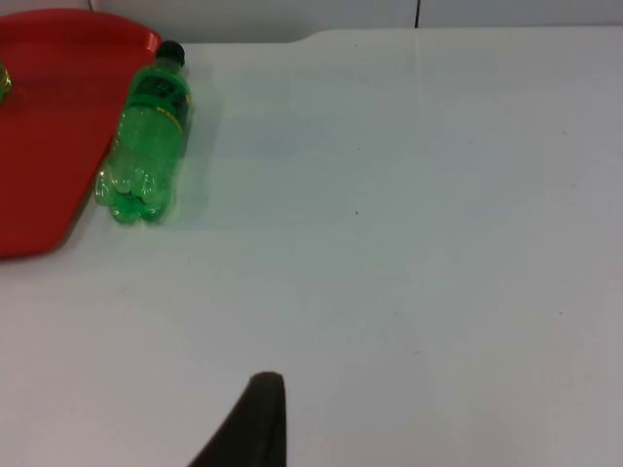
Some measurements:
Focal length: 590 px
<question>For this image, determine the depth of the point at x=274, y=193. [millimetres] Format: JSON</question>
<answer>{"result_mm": 557}</answer>
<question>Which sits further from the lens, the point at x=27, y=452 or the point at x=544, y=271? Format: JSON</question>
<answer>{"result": "point at x=544, y=271"}</answer>
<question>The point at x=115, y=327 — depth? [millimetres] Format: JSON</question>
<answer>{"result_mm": 465}</answer>
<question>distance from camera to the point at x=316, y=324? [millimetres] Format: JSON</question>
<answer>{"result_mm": 460}</answer>
